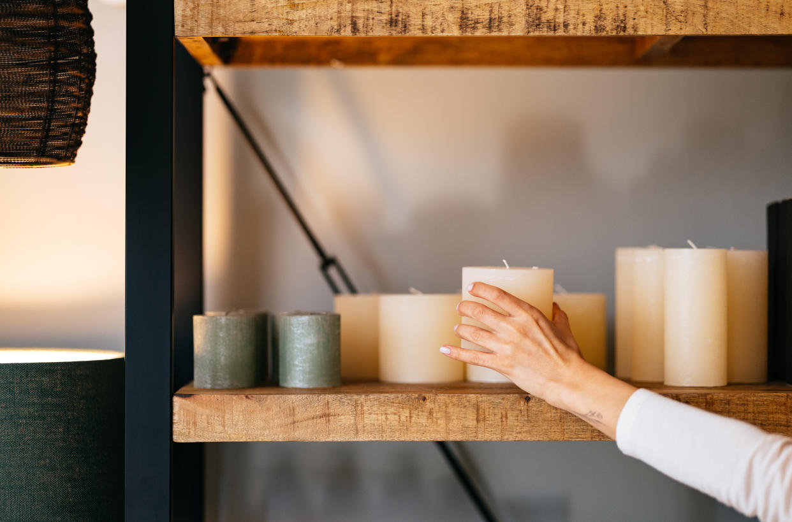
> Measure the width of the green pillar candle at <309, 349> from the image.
0.3ft
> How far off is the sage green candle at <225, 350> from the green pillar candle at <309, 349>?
0.4ft
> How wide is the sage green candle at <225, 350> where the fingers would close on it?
0.3ft
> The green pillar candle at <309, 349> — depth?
4.0ft
